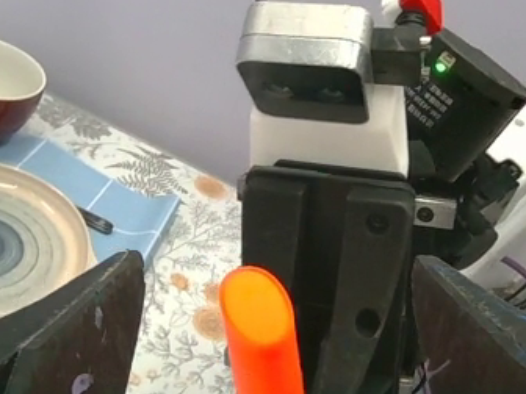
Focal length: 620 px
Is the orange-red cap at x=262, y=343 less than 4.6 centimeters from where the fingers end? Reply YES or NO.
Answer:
YES
